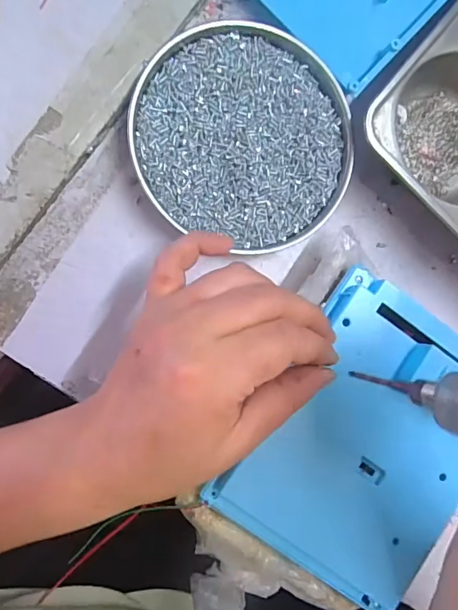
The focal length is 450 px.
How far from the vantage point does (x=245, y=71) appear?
0.901ft

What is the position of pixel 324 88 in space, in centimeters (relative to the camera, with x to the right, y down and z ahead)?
(6.1, -13.7, 28.6)

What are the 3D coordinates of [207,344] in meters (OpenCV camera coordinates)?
(-0.009, 0.016, 0.180)

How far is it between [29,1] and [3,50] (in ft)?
0.106

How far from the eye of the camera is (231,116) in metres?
0.278

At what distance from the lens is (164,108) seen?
267 mm

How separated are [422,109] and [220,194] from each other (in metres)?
0.160

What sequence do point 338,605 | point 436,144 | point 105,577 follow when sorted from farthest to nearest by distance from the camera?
point 105,577 → point 436,144 → point 338,605

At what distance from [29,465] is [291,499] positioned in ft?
0.458

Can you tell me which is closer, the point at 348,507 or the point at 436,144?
the point at 348,507

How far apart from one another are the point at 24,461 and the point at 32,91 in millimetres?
206

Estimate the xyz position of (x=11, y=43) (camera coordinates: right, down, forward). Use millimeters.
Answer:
(-126, -152, 261)

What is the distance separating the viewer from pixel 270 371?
18.5 cm

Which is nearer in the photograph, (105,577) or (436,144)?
(436,144)

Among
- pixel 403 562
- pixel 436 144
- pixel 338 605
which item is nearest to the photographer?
pixel 403 562

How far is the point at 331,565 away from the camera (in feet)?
0.832

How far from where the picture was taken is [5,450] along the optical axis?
216mm

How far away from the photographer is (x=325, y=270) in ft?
0.896

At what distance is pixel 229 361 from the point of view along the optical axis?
0.178 m

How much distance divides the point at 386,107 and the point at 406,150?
0.046m

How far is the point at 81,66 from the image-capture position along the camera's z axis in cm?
26.8

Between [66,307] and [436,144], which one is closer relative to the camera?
[66,307]

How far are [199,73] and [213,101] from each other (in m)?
0.018
